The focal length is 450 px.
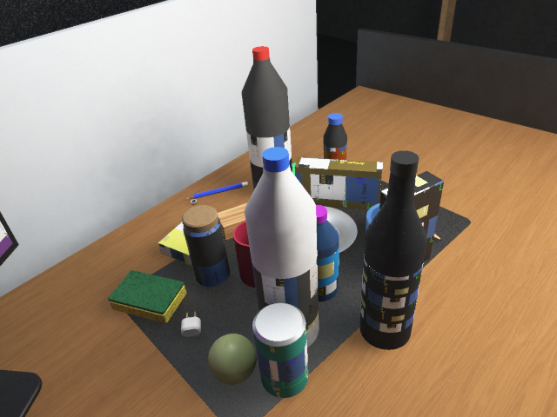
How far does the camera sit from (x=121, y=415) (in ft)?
1.962

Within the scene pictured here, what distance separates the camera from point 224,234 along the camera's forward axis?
86.3 centimetres

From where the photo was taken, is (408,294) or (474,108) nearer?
(408,294)

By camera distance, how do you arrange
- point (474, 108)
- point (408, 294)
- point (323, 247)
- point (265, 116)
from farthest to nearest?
1. point (474, 108)
2. point (265, 116)
3. point (323, 247)
4. point (408, 294)

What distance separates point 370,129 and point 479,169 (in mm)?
302

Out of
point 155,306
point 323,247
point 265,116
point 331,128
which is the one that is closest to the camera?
point 323,247

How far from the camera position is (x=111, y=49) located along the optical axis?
96.8 centimetres

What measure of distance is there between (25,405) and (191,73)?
32.48 inches

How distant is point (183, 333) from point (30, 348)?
0.243 metres

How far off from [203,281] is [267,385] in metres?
0.230

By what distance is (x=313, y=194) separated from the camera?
920mm

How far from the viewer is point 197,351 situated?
2.197 ft

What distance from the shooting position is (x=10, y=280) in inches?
38.84

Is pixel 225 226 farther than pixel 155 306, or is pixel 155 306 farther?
pixel 225 226

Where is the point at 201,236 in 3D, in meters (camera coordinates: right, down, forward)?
(-0.120, 0.044, 0.697)

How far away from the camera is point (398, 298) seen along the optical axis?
0.582 metres

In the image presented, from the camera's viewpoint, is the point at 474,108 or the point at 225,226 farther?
the point at 474,108

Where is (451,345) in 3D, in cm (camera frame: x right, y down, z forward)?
(25.0, 19.8, 64.8)

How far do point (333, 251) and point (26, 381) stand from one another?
0.480 m

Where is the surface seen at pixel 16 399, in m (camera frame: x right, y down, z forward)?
(-0.361, 0.263, 0.617)

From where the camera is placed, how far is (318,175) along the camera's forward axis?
2.923ft

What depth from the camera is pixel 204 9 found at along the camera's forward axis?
1106 millimetres

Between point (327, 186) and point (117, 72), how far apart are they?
0.534 m
